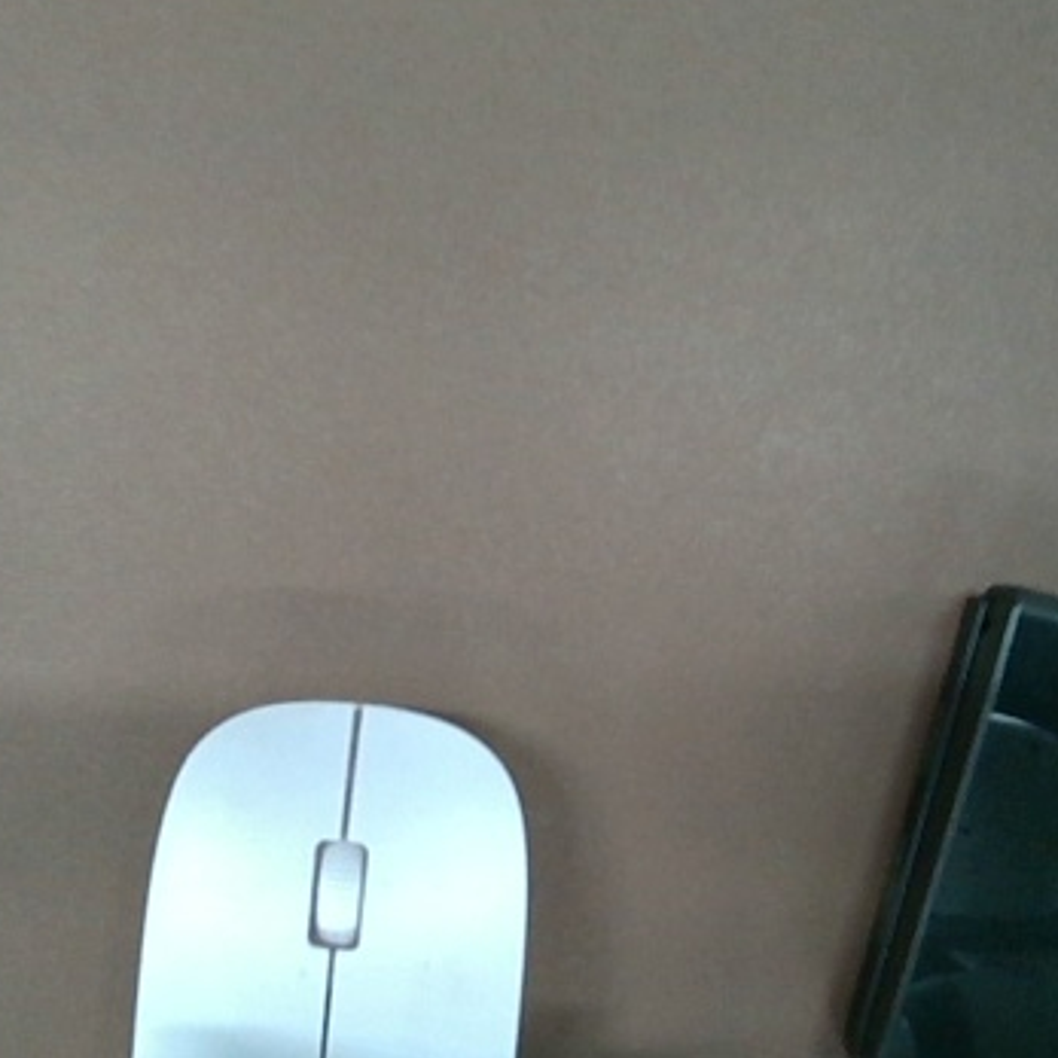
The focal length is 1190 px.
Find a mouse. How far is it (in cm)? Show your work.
Position in the image: (336, 904)
Opposite edges: (136, 1024), (516, 1055)
Apparent span = √((516 − 136)² + (1055 − 1024)²) = 381 px
Physical span ≈ 5.6 cm
Depth = focal length × physical span / apparent span = 1190 × 5.6 / 381 = 17.5 cm
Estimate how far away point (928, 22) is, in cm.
17.8
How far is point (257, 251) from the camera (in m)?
0.182
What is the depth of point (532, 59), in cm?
17.9
